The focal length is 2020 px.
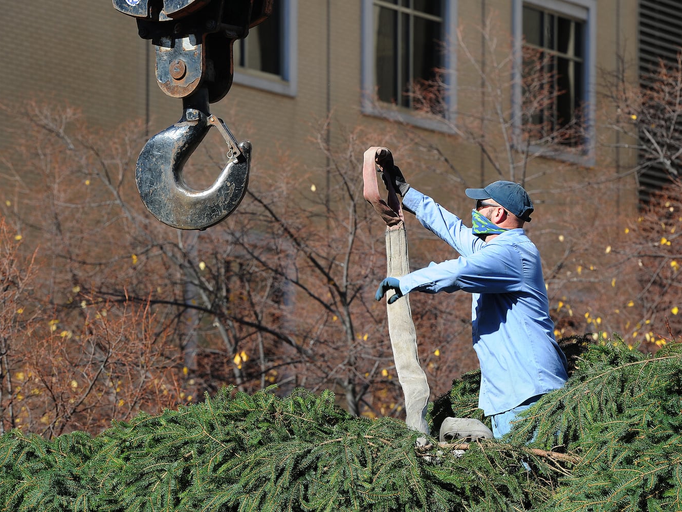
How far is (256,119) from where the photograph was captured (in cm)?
2689

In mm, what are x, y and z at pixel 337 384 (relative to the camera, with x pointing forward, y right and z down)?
(21609, -33, 1369)

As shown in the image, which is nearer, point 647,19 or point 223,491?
point 223,491

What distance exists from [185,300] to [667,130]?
9.58m

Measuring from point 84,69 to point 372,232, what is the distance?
216 inches

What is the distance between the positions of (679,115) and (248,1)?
72.8ft

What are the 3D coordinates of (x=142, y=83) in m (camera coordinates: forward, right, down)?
(25.75, -2.53, -2.20)

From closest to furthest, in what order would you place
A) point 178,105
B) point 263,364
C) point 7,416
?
point 7,416 < point 263,364 < point 178,105

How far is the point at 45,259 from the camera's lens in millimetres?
20512

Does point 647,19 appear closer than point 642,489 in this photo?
No

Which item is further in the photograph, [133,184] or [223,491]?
[133,184]

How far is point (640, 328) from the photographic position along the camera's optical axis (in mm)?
22098

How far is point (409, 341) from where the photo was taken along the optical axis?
7.94 meters

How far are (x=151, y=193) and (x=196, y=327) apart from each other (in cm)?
1445

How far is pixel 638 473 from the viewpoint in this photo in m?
5.81

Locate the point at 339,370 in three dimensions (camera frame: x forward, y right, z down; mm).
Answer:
(19797, -15, 1119)

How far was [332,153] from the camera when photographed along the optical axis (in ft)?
74.2

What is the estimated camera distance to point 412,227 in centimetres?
2249

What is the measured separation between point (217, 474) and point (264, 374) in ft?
47.7

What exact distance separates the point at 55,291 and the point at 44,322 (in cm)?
209

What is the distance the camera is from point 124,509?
6.91 metres

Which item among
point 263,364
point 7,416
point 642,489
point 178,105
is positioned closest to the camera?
point 642,489

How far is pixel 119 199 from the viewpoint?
70.5 feet
